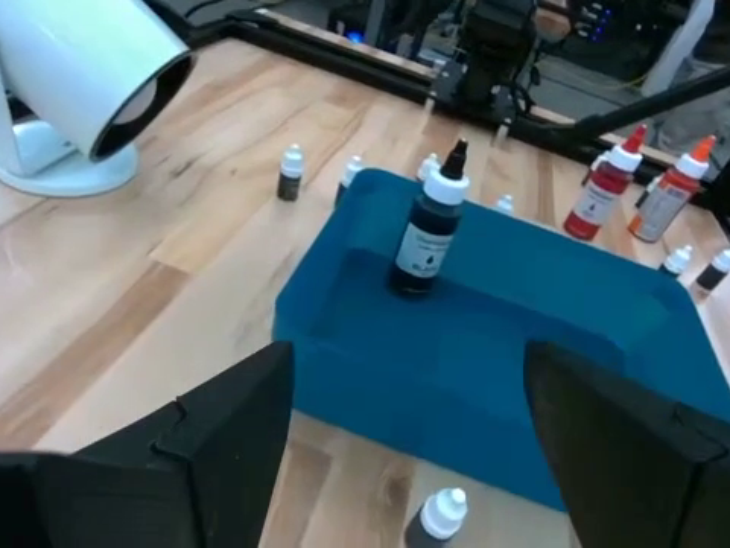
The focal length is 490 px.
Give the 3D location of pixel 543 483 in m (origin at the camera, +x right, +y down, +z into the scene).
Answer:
(0.095, 0.111, 0.258)

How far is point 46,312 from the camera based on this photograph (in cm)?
28.8

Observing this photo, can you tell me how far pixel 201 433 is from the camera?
0.214 feet

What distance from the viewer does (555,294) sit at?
39.3 centimetres

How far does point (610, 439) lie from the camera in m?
0.07

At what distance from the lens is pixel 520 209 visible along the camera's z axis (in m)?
0.54

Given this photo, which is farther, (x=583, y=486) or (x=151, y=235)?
(x=151, y=235)

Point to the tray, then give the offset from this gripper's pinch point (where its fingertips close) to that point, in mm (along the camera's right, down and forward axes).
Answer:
(402, 442), offset (10, 72, 160)

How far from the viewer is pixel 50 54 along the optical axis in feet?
0.98

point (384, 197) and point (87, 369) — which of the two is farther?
point (384, 197)

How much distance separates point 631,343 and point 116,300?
1.244ft

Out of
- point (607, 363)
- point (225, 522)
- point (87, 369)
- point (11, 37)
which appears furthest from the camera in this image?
point (607, 363)

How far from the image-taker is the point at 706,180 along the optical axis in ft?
2.25

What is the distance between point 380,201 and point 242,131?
0.21 metres

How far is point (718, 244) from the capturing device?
1.972 ft

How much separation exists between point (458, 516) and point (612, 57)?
12.466 ft

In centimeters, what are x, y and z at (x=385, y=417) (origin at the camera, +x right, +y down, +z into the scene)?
(1.1, 7.6, 25.9)

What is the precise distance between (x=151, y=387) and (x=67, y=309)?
77mm
